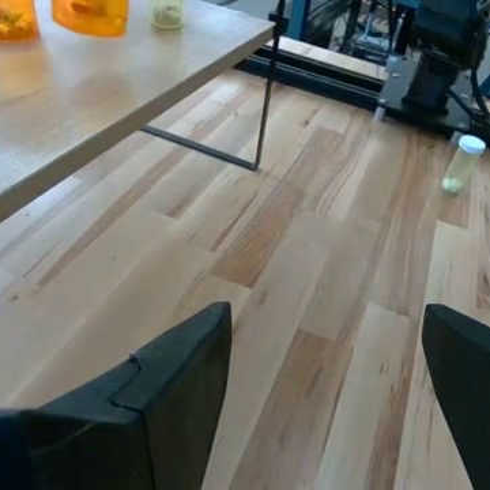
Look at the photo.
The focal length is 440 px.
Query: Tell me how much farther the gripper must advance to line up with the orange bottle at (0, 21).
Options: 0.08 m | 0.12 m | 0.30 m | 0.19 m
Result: 0.19 m
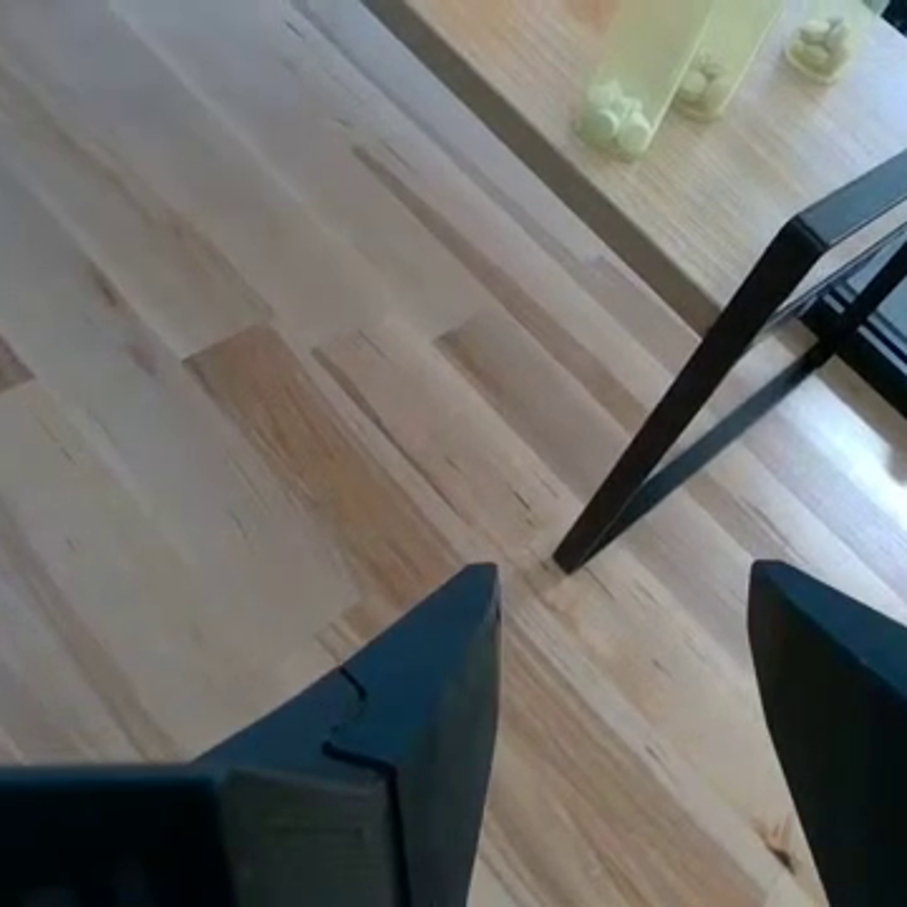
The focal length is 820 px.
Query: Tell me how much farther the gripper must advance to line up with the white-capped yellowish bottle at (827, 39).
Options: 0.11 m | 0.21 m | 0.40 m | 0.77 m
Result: 0.21 m
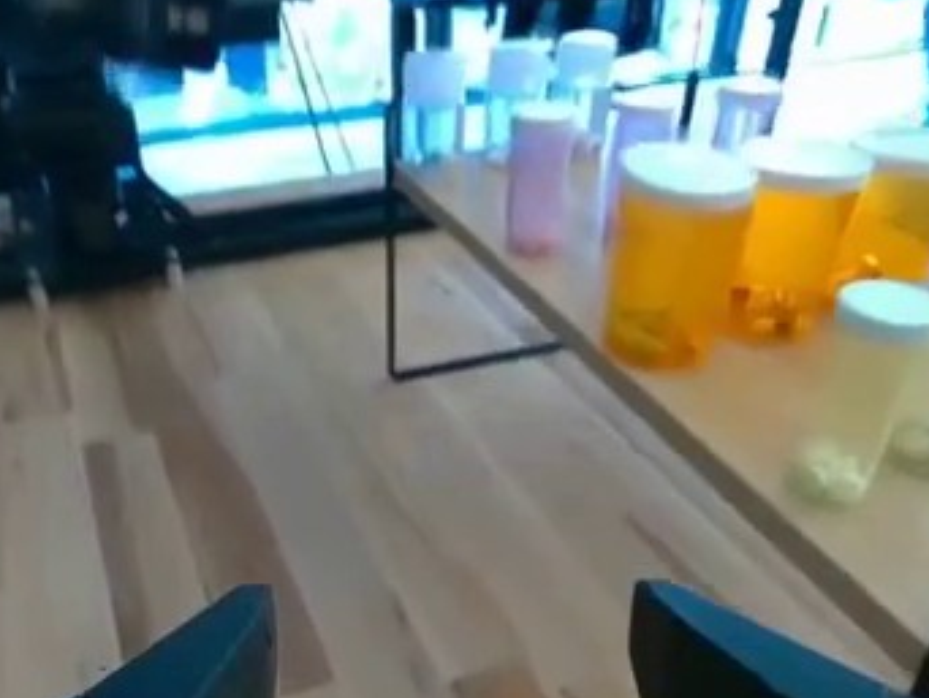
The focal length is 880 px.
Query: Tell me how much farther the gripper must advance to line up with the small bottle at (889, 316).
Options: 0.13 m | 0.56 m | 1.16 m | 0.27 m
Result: 0.13 m
